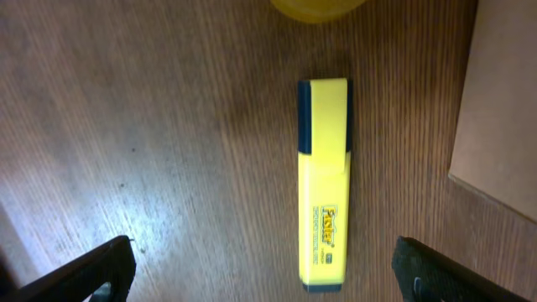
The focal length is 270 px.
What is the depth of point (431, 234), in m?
0.16
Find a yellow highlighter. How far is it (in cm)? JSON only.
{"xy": [325, 95], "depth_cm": 11.7}
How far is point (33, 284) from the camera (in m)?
0.06
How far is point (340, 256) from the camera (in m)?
0.15
